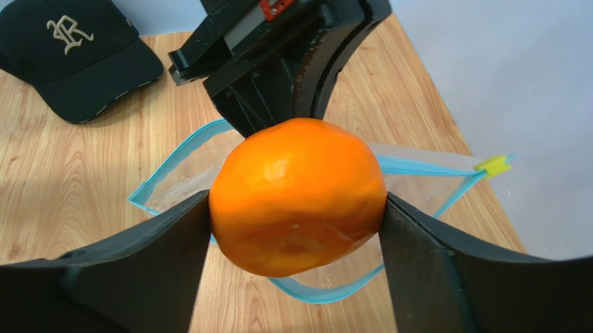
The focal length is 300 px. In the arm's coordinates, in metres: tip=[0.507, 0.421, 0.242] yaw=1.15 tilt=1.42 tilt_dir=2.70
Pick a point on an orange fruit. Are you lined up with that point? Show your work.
Orange fruit: pixel (297, 195)
Spot straight below the gripper: (291, 199)
Error right in the image ≈ -0.001 m
Error up in the image ≈ -0.017 m
Image right, in the arm's axes = (cos(yaw), sin(yaw)) = (cos(1.15), sin(1.15)) = (0.408, 0.913)
Image up, in the arm's axes = (-sin(yaw), cos(yaw)) = (-0.913, 0.408)
Move = error right * image right + error up * image up = -0.001 * (0.408, 0.913) + (-0.017) * (-0.913, 0.408) = (0.015, -0.008) m
Goal = tip + move = (0.507, 0.421) + (0.015, -0.008) = (0.522, 0.413) m
Length of the move = sqrt(0.015^2 + (-0.008)^2) = 0.017 m
Lined up (within 0.02 m)? 0.017 < 0.02, so yes
